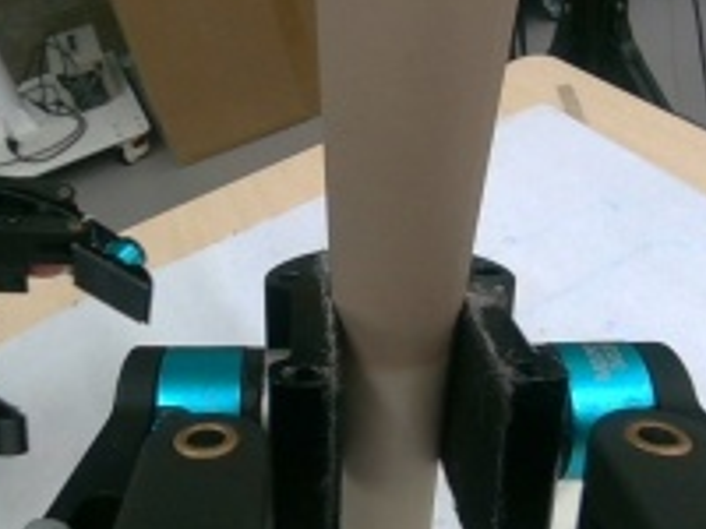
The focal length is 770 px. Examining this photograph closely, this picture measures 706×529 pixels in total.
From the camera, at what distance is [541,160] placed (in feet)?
1.798

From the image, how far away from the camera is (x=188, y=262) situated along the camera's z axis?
538 mm

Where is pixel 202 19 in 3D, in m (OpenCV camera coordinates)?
(-0.351, -0.567, 1.775)

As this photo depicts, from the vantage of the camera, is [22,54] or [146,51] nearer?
[146,51]

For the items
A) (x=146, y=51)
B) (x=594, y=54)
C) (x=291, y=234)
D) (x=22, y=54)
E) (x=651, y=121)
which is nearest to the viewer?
(x=291, y=234)

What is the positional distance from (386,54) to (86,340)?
0.468 metres

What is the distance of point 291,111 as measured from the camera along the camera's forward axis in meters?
1.981

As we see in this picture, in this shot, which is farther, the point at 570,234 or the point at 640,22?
the point at 640,22

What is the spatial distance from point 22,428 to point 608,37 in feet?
4.421

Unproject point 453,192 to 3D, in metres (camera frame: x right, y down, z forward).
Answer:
(0.010, -0.007, 0.078)

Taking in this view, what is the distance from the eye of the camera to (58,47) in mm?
2202

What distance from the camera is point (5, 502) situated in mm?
401

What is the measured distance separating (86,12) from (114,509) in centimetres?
251.6

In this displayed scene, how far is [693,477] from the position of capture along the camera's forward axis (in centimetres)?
6.5

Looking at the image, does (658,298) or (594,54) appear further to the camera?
(594,54)

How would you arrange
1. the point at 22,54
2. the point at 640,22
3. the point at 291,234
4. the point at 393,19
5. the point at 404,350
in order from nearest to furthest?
1. the point at 393,19
2. the point at 404,350
3. the point at 291,234
4. the point at 640,22
5. the point at 22,54

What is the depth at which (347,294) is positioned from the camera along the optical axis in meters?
0.087

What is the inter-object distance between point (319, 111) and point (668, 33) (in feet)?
2.968

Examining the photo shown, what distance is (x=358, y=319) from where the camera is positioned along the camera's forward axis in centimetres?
8.7

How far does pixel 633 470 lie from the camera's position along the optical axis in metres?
0.066

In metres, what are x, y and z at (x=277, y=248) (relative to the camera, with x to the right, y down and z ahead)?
(-0.053, -0.011, 0.530)

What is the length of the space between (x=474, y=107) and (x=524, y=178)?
18.76 inches

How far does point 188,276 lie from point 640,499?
0.481 metres
